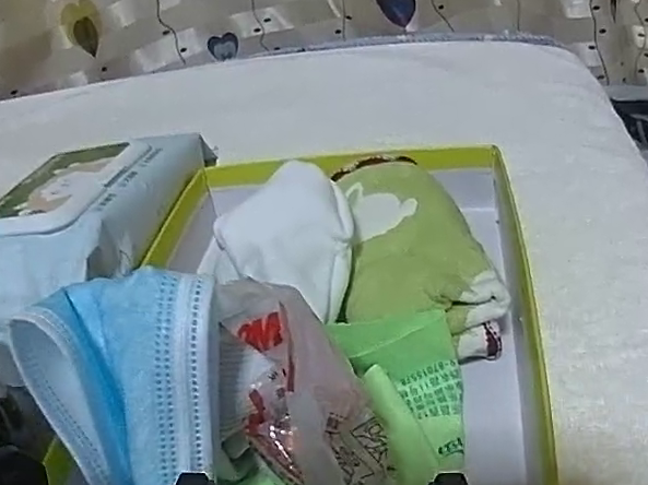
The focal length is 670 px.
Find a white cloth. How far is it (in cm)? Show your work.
Position in the image: (285, 235)
Edges: (231, 210), (350, 254)
Apparent size = sqrt((350 - 231)^2 + (254 - 210)^2) = 127 px
Physical size: about 4.8 cm
Depth = focal length * physical size / apparent size = 670 * 4.8 / 127 = 25.3 cm
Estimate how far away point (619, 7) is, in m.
0.646
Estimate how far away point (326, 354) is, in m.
0.161
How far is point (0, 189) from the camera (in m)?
0.459
